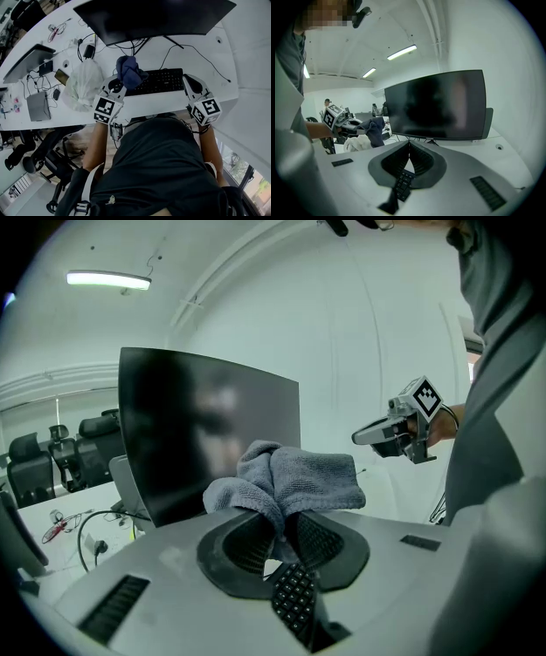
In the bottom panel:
> please estimate depth for the spot at column 339, row 463
Roughly is fine.
Around 0.11 m.
> Distance, the spot at column 339, row 463 to the cloth near column 293, row 480? Roughly is fine.
Around 0.04 m.
> From the camera's point of view, which is nearer: the spot at column 364, row 469 or the spot at column 294, row 489?
The spot at column 294, row 489.
> Tell me the distance from the camera to the cloth near column 293, row 480. Roughly is fine.
Around 0.10 m.
> Is the spot at column 215, row 421 or the spot at column 278, row 534 the nearer one?
The spot at column 278, row 534.
> Of the spot at column 222, row 382 and the spot at column 309, row 430, which lies nearer to the camera?
The spot at column 222, row 382.
> How far do you reckon the spot at column 294, row 489 is from the spot at column 215, row 421? Roughly is fine.
Around 0.23 m.
